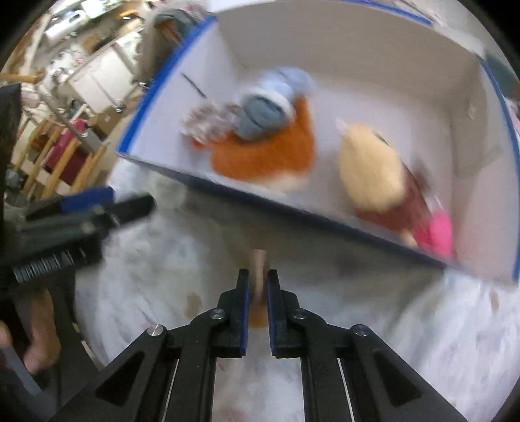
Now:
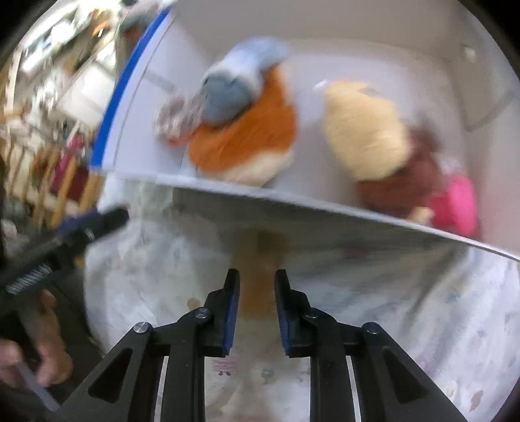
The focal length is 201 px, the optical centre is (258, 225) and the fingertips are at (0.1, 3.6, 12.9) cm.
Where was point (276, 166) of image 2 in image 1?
[293, 186]
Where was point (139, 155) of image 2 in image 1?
[163, 151]
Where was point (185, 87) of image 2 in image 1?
[213, 96]
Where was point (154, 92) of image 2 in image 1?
[185, 94]
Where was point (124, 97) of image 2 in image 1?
[158, 93]
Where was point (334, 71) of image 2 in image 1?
[350, 109]
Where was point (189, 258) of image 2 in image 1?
[195, 256]
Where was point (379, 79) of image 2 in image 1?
[385, 122]
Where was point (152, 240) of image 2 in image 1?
[158, 234]
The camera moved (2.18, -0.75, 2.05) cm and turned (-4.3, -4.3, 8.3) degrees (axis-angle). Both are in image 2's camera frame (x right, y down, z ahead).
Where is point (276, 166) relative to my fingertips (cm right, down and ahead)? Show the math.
Same point in image 1: (293, 186)
Lens distortion: small
With the camera's turn undone = (293, 186) rotated by (4.3, 4.3, -8.3) degrees = (302, 163)
Parallax in x = 302 - 276 = 26 px
Pixels from centre = 302 - 258 = 44 px
Depth = (focal length * move right - pixels from centre * move ahead) / parallax = (201 * 2.18 - 44 * 2.05) / 26 = (438.18 - 90.2) / 26 = 347.98 / 26 = 13.4 cm
Right of the camera ~ 1.3 cm
Down from the camera ~ -4.1 cm
From the fingertips = (right, down, depth) - fingertips = (1.3, -4.1, 13.4) - (0.1, 3.6, 12.9) = (1.2, -7.7, 0.5) cm
Between the fingers? no
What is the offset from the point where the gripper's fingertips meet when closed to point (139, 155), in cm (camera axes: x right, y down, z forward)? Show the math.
Same point in image 1: (163, 151)
Lens distortion: too large to triangulate
Depth ~ 17.3 cm
Right of the camera ~ -12.5 cm
Down from the camera ~ -7.4 cm
From the fingertips = (right, down, depth) - fingertips = (-12.5, -7.4, 17.3) - (0.1, 3.6, 12.9) = (-12.6, -11.0, 4.4) cm
Between the fingers? no
